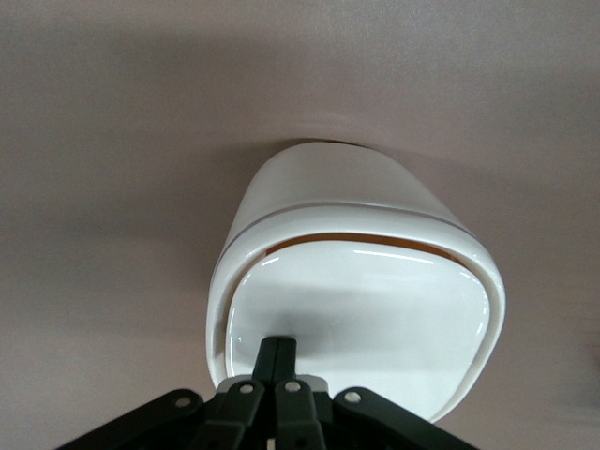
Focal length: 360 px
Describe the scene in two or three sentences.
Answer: A glossy white object with a rounded-square lid or panel sits on a plain greyish-beige surface. A thin orange-brown line shows along part of the rim. Black gripper parts with silver screws reach in from the bottom of the view.
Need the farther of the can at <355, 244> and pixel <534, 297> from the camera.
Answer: Pixel <534, 297>
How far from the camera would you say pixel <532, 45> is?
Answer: Approx. 22.7 cm
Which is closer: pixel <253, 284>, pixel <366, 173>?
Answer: Pixel <253, 284>
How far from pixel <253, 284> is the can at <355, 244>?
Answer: Approx. 4.4 cm
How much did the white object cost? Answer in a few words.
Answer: Can't tell from the photo.
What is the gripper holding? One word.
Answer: Nothing
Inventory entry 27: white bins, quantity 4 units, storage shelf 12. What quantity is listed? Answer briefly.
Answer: 4 units
